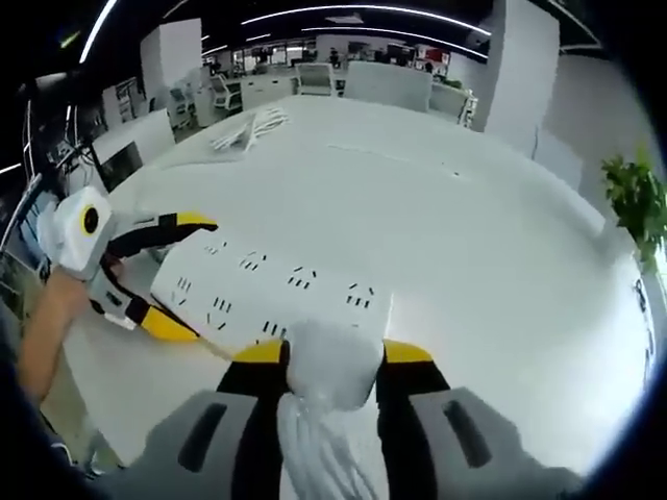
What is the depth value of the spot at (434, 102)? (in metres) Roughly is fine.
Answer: 1.63 metres
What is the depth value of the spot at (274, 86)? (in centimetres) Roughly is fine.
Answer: 201 centimetres
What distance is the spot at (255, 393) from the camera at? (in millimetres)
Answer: 62 millimetres
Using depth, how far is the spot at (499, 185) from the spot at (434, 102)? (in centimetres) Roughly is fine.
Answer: 190 centimetres
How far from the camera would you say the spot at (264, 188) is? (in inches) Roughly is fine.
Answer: 12 inches
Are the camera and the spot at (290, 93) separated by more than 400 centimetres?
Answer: no
